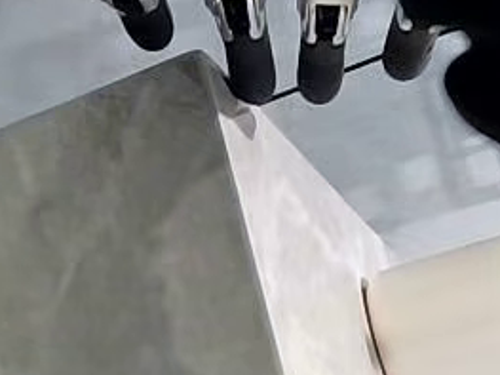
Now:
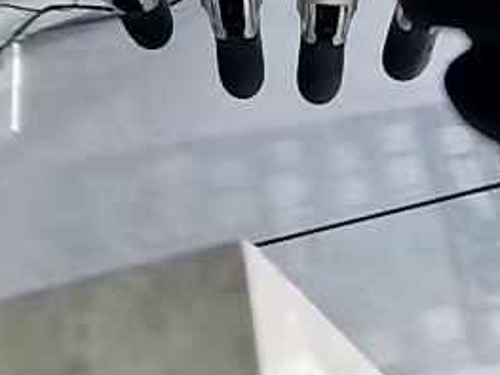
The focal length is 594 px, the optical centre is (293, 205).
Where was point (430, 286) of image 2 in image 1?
[405, 137]
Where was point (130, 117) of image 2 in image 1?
out of view
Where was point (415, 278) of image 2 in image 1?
[390, 131]
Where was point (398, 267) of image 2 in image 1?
[372, 122]
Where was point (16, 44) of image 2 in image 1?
out of view
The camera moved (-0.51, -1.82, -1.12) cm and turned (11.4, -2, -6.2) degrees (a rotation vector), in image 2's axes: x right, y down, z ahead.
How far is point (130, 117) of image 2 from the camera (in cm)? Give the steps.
Same point in image 1: out of view, so can't triangulate
Depth ≈ 77.5 cm
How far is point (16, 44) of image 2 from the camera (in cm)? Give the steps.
Same point in image 1: out of view, so can't triangulate
Depth ≈ 85.5 cm
